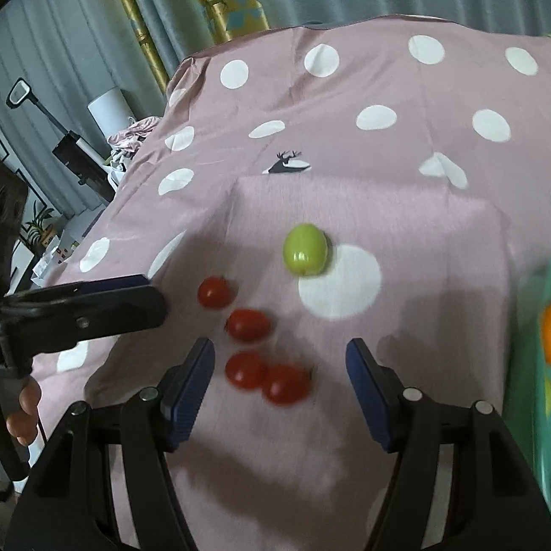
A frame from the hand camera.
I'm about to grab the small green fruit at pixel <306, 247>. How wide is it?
3.6 centimeters
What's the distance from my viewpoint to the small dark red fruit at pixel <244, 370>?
16.3 centimeters
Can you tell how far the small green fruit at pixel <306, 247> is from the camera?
20.2 centimeters
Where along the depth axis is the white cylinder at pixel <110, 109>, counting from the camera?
73.8 centimeters
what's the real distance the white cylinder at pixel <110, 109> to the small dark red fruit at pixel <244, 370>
117.8 centimeters
